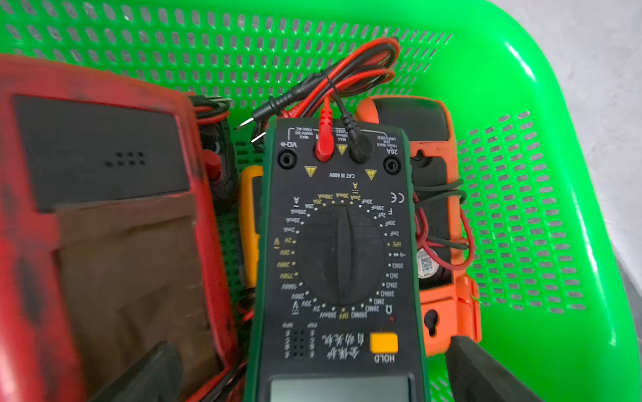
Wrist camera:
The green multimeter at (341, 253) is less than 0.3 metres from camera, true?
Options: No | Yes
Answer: Yes
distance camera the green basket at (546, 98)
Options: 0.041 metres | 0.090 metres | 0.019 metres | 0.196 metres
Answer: 0.196 metres
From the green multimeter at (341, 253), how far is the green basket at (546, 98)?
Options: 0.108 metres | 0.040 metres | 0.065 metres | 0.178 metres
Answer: 0.178 metres
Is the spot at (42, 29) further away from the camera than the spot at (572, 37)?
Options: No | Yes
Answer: No
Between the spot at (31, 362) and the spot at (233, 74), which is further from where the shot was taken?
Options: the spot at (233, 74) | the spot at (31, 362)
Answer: the spot at (233, 74)
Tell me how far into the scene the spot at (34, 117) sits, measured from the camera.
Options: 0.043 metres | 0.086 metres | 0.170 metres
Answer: 0.086 metres
